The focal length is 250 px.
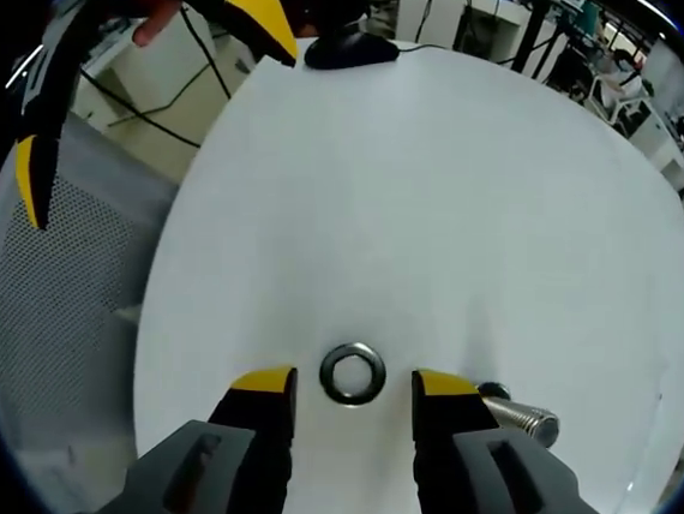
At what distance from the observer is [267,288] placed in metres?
0.143

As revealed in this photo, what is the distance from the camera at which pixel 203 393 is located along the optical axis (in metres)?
0.121

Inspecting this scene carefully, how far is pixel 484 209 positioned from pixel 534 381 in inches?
4.86

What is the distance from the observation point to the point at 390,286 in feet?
0.462

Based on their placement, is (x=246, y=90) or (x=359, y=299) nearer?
(x=359, y=299)

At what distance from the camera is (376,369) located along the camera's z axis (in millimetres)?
125

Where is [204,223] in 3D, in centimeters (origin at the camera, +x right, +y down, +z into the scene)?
(-9.7, -2.4, 16.0)

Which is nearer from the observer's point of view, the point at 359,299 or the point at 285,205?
the point at 359,299

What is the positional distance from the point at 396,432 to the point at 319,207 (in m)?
0.142

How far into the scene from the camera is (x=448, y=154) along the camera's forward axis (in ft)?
0.573

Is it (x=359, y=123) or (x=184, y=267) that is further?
(x=359, y=123)

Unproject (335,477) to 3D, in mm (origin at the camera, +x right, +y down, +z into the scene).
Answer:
(-4, 123, 103)

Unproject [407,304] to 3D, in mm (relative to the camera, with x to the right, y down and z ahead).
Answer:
(36, 26, 137)

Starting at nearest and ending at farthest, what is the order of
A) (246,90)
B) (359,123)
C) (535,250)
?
(535,250)
(359,123)
(246,90)

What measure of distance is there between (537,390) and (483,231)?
0.116 meters

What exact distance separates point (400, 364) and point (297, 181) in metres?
0.132

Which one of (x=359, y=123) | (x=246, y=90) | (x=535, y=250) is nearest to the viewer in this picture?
(x=535, y=250)

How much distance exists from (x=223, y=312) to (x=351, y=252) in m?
0.084

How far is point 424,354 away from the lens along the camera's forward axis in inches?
4.99

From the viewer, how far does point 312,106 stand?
0.198 metres

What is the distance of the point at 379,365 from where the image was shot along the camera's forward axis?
125mm

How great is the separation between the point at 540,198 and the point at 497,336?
0.411ft

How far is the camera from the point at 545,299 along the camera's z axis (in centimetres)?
13.3
